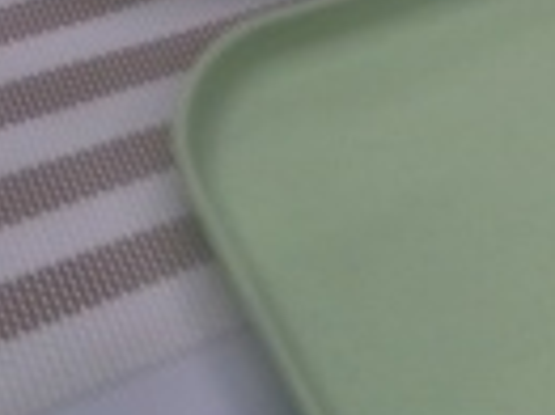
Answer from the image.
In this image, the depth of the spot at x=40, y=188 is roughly 18 centimeters.
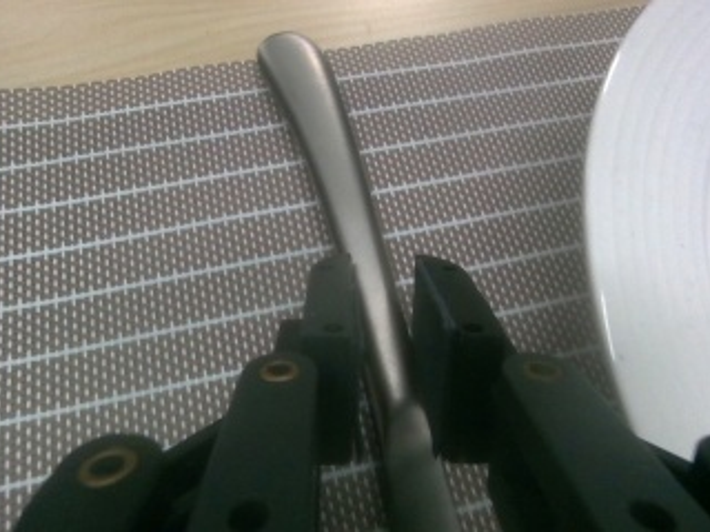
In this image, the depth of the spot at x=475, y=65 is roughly 14 centimeters.
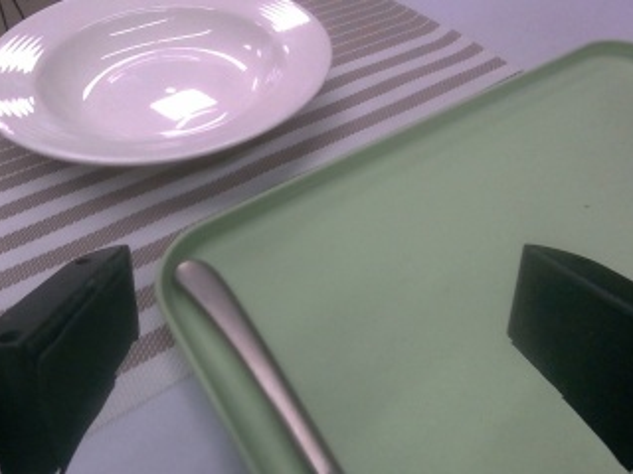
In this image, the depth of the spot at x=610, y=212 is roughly 24 centimeters.
